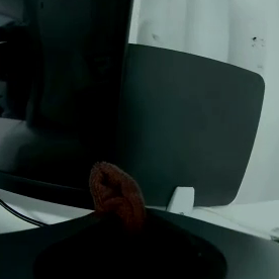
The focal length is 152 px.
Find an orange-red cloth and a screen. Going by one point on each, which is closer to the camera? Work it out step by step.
Orange-red cloth: at (116, 191), depth ≈ 9.8 cm
Screen: at (191, 125), depth ≈ 20.2 cm
Depths: 9.8 < 20.2
Closer: orange-red cloth
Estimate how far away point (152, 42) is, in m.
0.205
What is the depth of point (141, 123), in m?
0.198
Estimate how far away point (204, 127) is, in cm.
20.3
